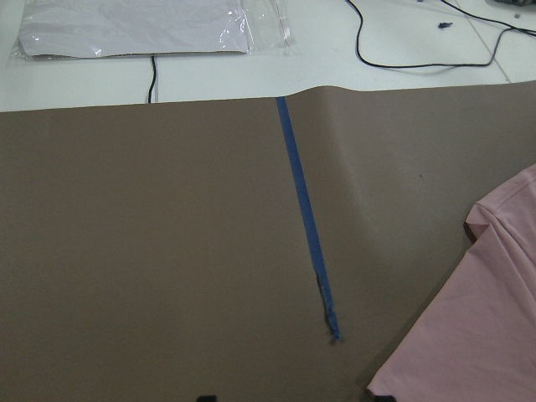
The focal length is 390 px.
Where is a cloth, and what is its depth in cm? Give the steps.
Position in the image: (75, 28)
Opposite edges: (20, 28), (245, 28)
Apparent size = 245 - 20 = 225 px
Actual size ≈ 34.3 cm
Depth = focal length · actual size / apparent size = 390 · 34.3 / 225 = 59.5 cm
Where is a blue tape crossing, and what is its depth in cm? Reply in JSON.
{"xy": [316, 259], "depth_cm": 32.7}
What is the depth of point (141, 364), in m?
0.275
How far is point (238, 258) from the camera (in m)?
0.322
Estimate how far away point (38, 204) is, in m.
0.333
